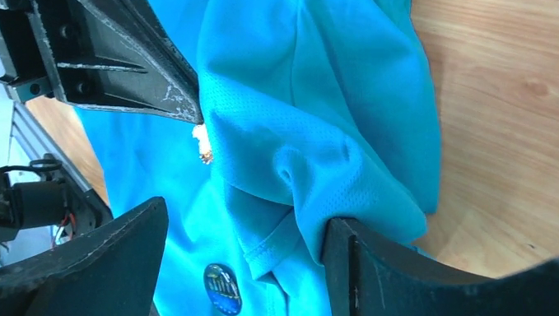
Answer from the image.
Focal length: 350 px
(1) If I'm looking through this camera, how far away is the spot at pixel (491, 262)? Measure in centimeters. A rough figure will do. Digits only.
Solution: 18
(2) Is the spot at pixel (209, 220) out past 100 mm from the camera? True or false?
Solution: true
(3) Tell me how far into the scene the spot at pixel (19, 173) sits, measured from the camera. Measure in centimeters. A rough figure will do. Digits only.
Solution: 50
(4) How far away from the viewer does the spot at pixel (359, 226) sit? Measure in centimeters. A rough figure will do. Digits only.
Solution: 11
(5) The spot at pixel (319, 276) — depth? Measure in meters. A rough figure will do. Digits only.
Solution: 0.19
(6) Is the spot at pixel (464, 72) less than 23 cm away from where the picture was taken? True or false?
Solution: true
